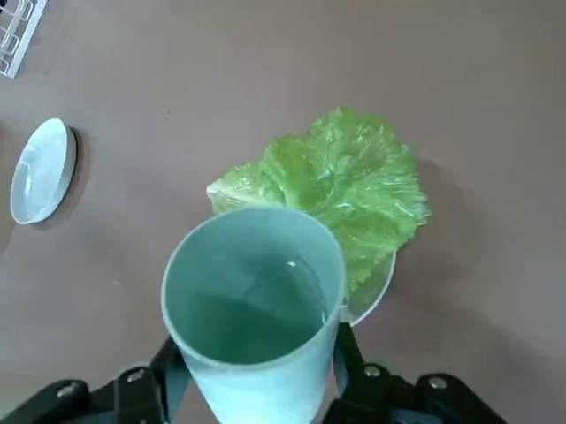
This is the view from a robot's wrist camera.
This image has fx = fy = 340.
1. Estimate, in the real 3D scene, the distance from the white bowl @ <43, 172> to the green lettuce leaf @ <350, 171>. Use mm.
580 mm.
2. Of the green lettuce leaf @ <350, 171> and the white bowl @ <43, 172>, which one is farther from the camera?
The white bowl.
